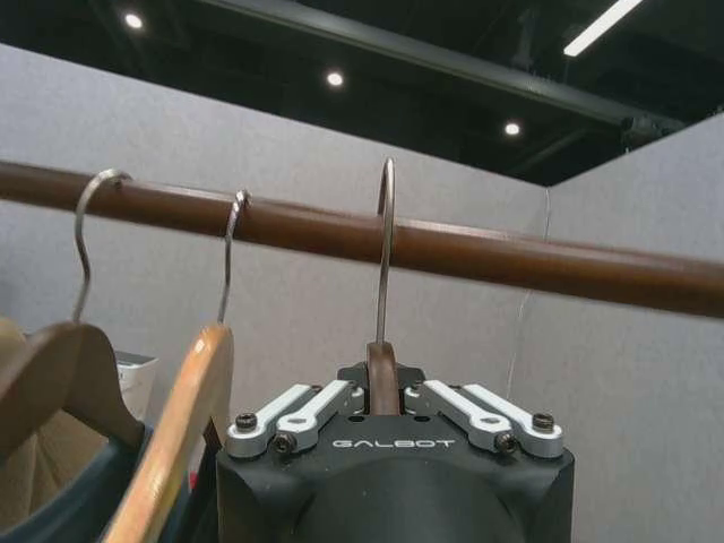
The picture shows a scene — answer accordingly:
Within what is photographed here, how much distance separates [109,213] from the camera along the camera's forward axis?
9.25 inches

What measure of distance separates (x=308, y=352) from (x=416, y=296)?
0.316 metres

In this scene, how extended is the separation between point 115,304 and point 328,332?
20.64 inches

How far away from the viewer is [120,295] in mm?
1080

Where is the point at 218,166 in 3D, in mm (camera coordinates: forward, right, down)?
(1118, -347, -270)

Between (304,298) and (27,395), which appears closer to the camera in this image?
(27,395)

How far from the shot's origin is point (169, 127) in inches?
42.64

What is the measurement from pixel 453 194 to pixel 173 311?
76.7 centimetres

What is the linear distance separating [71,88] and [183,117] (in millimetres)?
271

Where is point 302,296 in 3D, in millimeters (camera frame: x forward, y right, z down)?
(1136, -138, 58)

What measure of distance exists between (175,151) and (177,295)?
357mm

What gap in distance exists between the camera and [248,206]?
0.229m

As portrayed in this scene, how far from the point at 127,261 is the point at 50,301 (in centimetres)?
20.4

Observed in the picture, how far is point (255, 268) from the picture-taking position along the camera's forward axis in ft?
3.673

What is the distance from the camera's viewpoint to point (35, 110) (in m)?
1.043

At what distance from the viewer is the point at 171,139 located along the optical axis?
42.71 inches

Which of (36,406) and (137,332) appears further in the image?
(137,332)

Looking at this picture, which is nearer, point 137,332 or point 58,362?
point 58,362

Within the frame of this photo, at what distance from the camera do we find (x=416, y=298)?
1169mm

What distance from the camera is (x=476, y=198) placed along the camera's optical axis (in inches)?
45.27

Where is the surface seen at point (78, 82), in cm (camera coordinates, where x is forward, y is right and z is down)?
(106.6, -67.2, -46.5)
